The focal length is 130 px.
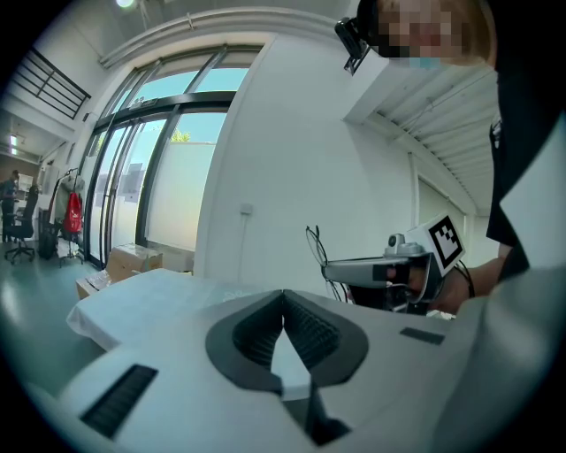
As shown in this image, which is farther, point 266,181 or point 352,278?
point 266,181

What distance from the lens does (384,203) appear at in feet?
3.972

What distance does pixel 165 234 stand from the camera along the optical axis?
4.269ft

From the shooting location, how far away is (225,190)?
1.036m

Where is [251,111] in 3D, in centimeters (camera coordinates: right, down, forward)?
(-30.8, -113.8, 106.5)

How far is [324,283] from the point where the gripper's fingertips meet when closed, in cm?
116.9

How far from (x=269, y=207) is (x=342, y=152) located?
35.90 inches

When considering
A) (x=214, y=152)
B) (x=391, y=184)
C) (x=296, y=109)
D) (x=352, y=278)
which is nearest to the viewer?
(x=352, y=278)

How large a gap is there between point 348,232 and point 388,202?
0.642 metres

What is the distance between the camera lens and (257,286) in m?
1.050

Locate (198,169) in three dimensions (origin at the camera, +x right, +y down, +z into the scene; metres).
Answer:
(-0.978, -0.655, 1.336)

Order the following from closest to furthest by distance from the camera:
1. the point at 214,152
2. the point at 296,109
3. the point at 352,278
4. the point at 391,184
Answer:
the point at 352,278
the point at 214,152
the point at 296,109
the point at 391,184

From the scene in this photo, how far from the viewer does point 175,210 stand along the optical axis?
1.313m

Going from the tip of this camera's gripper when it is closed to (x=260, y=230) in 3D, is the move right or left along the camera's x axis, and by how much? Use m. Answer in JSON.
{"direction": "left", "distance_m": 0.188}

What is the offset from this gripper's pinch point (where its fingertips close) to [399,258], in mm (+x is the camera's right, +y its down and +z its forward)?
(136, -12, 21)

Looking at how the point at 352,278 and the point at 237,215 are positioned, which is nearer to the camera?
the point at 352,278

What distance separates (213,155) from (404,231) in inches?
84.93

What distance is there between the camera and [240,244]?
3.424 feet

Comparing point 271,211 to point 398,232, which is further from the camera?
point 398,232

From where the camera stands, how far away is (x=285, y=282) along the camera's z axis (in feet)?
3.535

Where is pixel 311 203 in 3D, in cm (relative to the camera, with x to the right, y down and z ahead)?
(24.7, -18.6, 111.4)

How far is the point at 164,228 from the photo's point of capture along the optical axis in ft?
4.254

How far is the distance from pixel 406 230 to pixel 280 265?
1520 millimetres

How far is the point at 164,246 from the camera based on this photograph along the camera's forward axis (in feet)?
4.392

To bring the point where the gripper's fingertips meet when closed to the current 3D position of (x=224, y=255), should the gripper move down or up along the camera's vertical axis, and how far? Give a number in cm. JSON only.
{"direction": "down", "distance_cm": 18.9}

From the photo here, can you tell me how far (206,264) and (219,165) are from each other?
0.838 m

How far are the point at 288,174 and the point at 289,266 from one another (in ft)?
2.555
